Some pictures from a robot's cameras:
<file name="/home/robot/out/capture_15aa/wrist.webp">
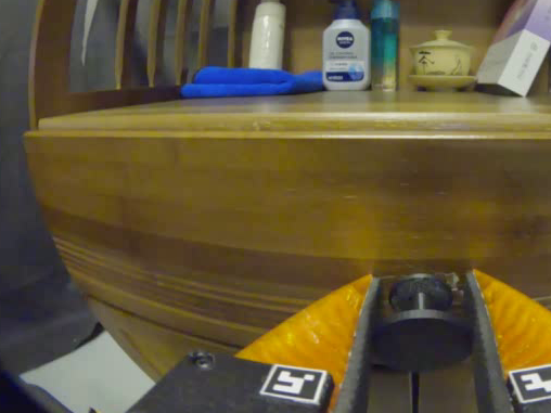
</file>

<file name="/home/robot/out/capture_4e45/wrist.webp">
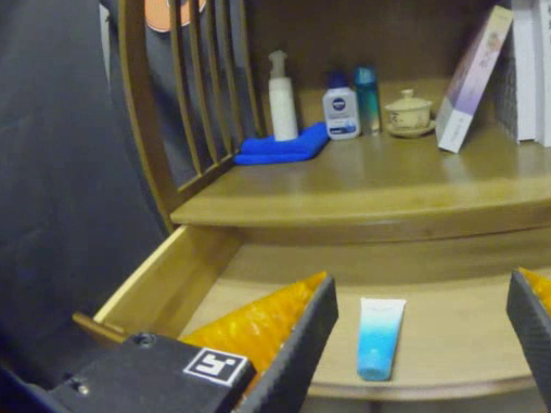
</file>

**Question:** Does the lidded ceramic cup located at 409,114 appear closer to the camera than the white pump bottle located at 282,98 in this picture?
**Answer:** yes

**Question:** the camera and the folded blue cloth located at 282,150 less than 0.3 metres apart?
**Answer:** no

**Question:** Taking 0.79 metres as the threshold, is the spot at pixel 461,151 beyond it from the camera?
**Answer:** no

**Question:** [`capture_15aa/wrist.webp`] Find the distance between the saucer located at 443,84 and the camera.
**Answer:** Estimated at 0.334 metres.

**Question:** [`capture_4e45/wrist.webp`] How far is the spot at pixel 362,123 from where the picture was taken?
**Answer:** Depth: 0.617 metres.

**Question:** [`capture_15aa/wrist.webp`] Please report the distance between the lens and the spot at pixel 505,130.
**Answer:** It's 0.101 metres away.

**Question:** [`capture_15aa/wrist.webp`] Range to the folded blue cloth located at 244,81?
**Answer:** Close to 0.356 metres.

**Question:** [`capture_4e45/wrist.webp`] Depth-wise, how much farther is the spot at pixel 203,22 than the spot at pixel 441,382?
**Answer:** Approximately 0.248 metres.

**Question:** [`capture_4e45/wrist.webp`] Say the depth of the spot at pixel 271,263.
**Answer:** Maybe 0.486 metres.

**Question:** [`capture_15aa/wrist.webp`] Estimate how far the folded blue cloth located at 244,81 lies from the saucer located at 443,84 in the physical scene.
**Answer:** Approximately 0.224 metres.

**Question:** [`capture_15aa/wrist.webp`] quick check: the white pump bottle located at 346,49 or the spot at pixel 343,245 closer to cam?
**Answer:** The spot at pixel 343,245, it seems.

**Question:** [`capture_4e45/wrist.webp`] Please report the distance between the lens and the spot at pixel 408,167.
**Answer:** Around 0.431 metres.

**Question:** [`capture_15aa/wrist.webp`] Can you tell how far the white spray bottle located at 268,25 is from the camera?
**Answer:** The white spray bottle located at 268,25 sits about 0.415 metres away.

